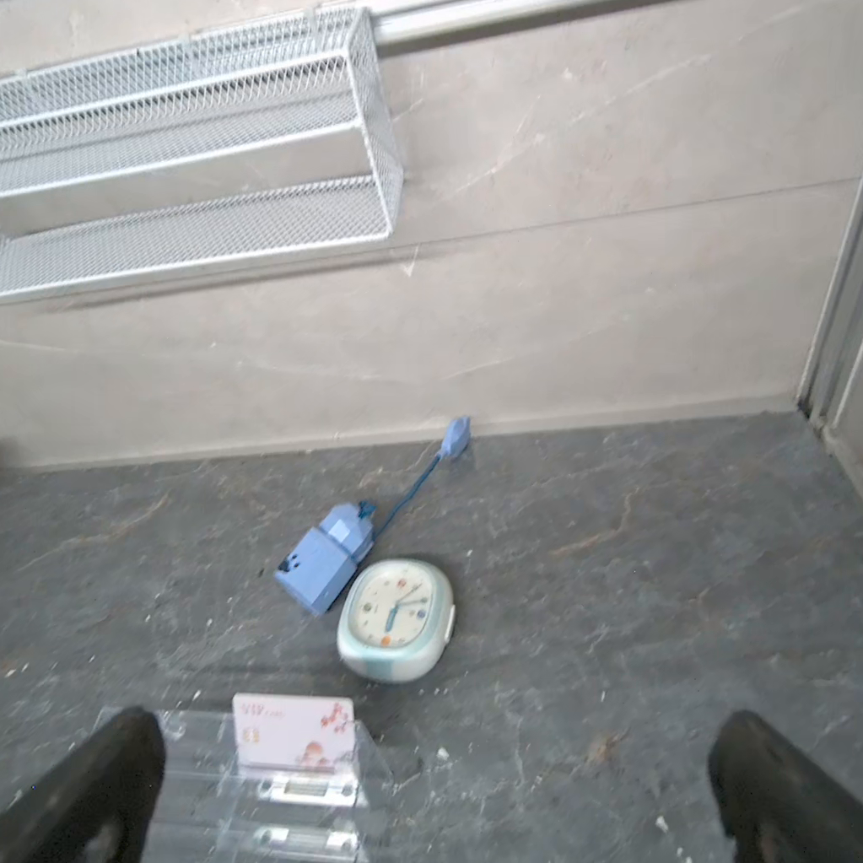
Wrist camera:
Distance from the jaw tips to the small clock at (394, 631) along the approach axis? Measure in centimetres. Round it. 30
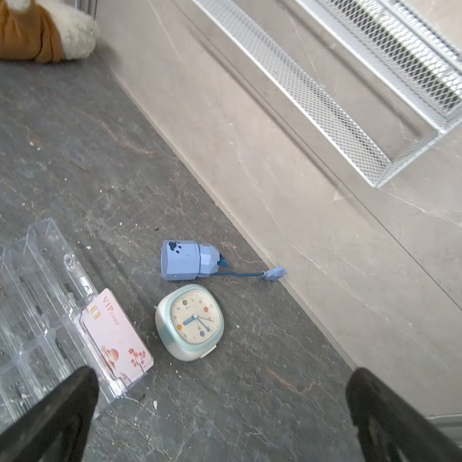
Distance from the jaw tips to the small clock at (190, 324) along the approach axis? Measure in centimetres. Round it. 23
